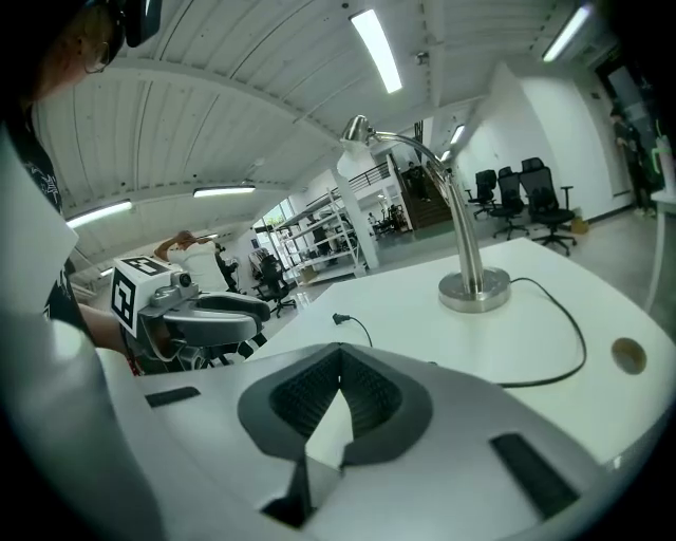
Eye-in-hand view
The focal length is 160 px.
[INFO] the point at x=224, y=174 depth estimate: 7.7 ft
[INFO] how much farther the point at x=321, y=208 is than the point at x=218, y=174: 5.4 ft
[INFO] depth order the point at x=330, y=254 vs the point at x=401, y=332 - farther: The point at x=330, y=254
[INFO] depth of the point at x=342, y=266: 12.9 ft
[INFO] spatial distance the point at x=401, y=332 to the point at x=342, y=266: 12.0 ft
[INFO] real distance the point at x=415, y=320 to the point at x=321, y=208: 13.1 ft
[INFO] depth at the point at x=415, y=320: 1.0 ft
